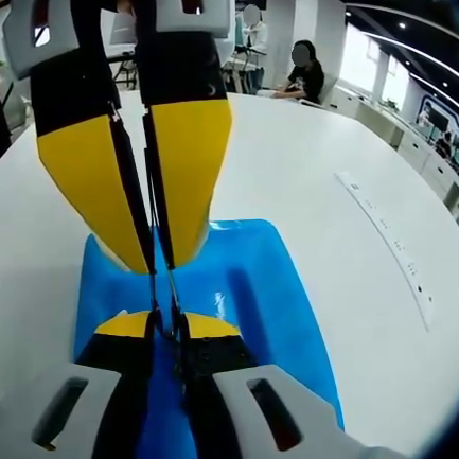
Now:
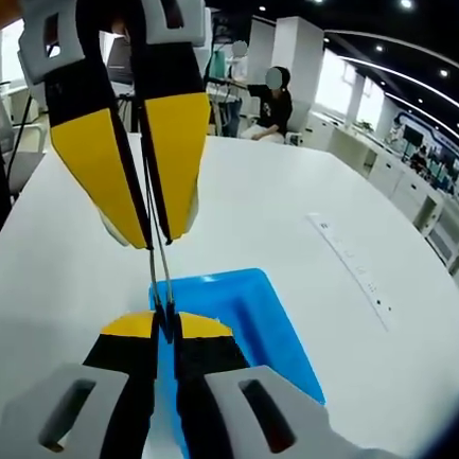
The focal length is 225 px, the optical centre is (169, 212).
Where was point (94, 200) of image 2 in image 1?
moved
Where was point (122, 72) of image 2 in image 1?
[126, 34]
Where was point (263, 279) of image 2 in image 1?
[273, 237]
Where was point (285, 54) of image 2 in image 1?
[307, 27]
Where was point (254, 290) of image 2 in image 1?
[260, 256]
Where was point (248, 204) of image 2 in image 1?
[262, 154]
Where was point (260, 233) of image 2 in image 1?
[276, 186]
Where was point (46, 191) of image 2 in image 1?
[30, 147]
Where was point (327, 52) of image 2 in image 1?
[349, 26]
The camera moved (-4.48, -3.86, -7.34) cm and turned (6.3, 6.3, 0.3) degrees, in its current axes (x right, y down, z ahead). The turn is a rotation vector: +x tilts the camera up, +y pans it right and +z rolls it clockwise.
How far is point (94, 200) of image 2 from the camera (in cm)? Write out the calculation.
Same point in image 1: it moved, so can't triangulate
Depth by eye: about 6.8 cm
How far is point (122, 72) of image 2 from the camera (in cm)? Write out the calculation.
Same point in image 1: (126, 34)
Lens distortion: too large to triangulate
Depth by eye: about 74.9 cm
